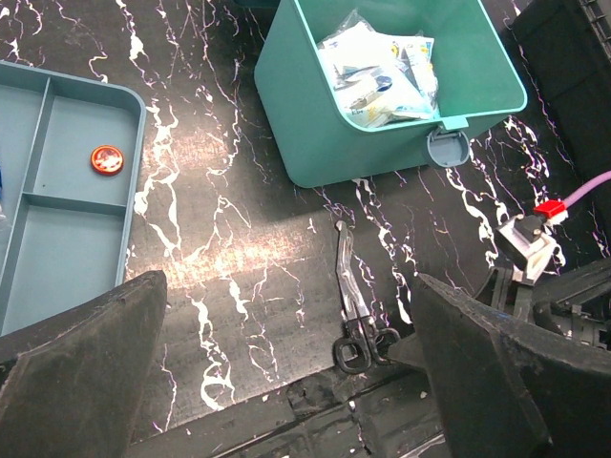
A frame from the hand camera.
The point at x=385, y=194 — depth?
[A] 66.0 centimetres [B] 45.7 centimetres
[B] 45.7 centimetres
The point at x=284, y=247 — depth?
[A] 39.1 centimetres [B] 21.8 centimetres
[A] 39.1 centimetres
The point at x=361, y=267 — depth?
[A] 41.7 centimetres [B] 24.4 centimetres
[A] 41.7 centimetres
